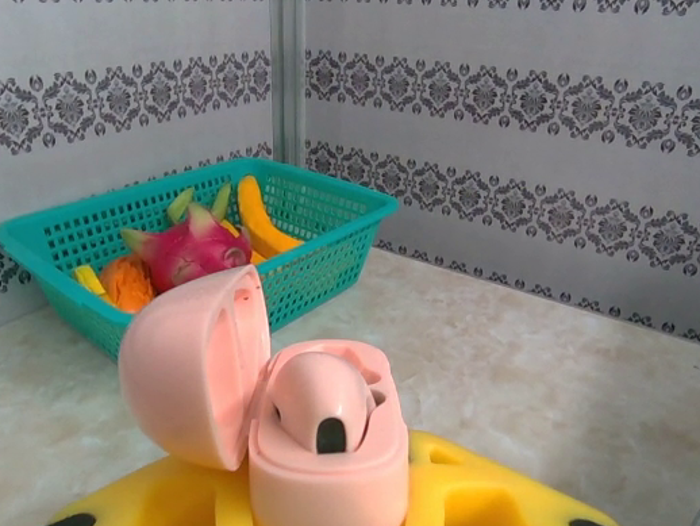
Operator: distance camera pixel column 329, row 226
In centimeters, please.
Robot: 66.1 cm.
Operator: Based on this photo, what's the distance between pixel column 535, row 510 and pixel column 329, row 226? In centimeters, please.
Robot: 60.3 cm.
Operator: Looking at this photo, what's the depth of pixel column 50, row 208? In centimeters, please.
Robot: 54.1 cm.
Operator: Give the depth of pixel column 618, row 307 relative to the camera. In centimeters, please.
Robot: 67.0 cm.
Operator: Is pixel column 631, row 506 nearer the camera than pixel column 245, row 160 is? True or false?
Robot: True.
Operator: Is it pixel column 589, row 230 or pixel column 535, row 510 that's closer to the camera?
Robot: Pixel column 535, row 510.
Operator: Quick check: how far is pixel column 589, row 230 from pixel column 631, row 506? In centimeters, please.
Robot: 36.3 cm.
